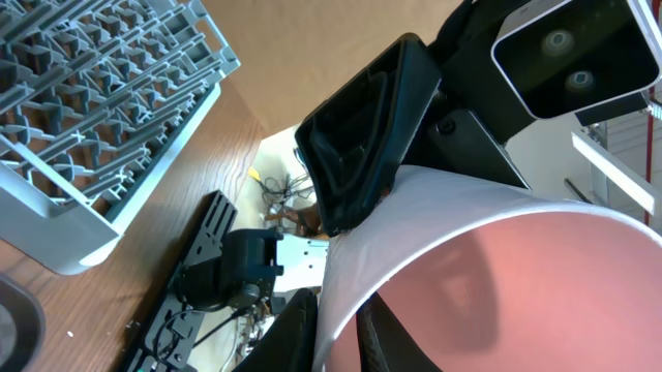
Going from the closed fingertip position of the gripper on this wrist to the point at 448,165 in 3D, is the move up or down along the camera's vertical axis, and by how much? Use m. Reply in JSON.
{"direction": "up", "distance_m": 0.043}

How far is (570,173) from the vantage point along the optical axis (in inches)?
167.59

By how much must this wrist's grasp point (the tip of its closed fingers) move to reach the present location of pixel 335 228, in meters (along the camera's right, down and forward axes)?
(0.002, -0.021, 0.004)

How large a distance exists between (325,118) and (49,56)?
435mm

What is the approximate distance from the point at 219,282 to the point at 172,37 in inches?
19.20

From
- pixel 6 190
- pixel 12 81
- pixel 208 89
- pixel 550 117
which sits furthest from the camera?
pixel 208 89

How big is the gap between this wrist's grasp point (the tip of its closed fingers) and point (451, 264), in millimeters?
63

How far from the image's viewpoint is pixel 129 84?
1.612 ft

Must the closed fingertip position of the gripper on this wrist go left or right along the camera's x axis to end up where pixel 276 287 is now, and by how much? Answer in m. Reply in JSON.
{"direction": "left", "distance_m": 0.068}

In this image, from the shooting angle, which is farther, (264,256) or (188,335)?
(188,335)

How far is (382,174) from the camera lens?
99 millimetres

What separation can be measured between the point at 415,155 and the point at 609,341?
0.314ft

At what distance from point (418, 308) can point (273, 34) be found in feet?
2.57

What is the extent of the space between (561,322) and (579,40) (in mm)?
99

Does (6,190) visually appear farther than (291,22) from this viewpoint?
No

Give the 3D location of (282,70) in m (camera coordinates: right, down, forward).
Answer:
(-0.126, -0.289, 0.837)

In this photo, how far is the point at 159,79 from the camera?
0.57m

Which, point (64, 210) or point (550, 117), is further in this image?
point (64, 210)

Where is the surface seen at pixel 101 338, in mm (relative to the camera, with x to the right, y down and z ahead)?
(-253, 166, 363)

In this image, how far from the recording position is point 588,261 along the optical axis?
9.6 cm

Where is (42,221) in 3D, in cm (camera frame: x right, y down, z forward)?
(-26.4, 3.2, 30.2)

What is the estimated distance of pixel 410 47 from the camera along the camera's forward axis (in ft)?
0.40

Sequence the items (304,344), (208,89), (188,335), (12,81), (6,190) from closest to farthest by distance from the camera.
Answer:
1. (304,344)
2. (6,190)
3. (12,81)
4. (188,335)
5. (208,89)

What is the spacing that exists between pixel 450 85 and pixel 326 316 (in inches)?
4.73

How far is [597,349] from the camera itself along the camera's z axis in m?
0.10

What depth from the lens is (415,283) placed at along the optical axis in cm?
13.8

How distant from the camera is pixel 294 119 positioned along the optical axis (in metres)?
0.92
